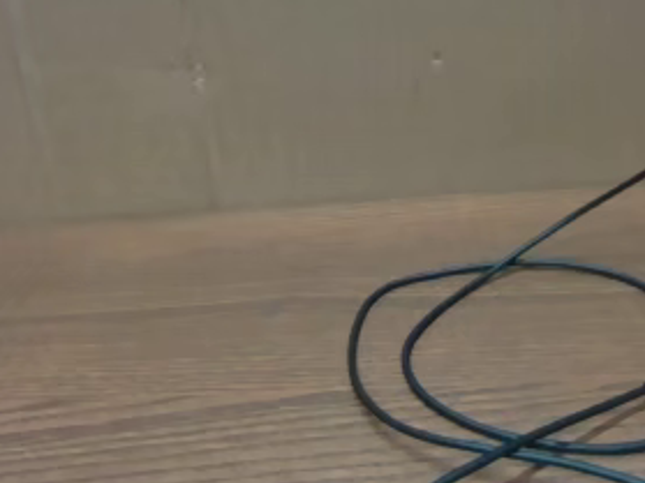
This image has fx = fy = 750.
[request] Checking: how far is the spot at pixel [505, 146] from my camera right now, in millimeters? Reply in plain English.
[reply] From the lens, the spot at pixel [505, 146] is about 610 mm away.
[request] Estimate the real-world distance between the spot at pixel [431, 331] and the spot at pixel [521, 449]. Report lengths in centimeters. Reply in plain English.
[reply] The vector from the spot at pixel [431, 331] to the spot at pixel [521, 449] has a length of 11.4 cm.
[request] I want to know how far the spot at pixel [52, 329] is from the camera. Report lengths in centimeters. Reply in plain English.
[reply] Relative to the camera, the spot at pixel [52, 329] sits at a depth of 50.7 cm.
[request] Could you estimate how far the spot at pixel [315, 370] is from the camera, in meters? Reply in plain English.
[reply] The depth of the spot at pixel [315, 370] is 0.429 m.
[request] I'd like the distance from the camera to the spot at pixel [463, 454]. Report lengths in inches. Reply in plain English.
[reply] The range from the camera to the spot at pixel [463, 454] is 14.0 in.
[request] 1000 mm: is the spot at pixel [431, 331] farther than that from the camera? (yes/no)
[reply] no
